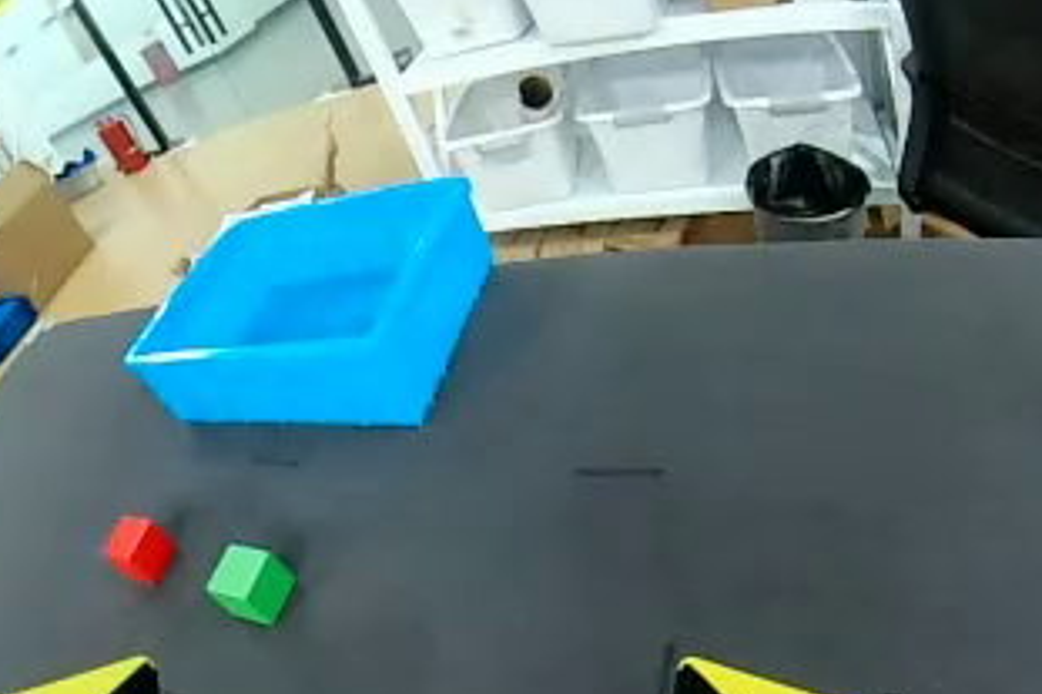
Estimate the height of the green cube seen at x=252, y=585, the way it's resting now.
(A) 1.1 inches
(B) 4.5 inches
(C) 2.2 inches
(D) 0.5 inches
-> (A)
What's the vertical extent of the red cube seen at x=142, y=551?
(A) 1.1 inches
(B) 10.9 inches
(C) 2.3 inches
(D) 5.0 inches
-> (A)
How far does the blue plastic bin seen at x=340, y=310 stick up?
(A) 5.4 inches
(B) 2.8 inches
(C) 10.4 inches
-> (B)
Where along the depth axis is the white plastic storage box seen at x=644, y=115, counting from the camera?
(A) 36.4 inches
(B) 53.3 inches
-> (B)
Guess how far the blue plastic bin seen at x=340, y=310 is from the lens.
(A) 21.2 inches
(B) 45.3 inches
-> (A)
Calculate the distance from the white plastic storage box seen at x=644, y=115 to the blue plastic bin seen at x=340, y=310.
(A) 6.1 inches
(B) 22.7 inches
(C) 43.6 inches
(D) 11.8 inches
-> (C)
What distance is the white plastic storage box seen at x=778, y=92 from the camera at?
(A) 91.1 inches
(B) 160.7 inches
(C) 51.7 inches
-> (C)
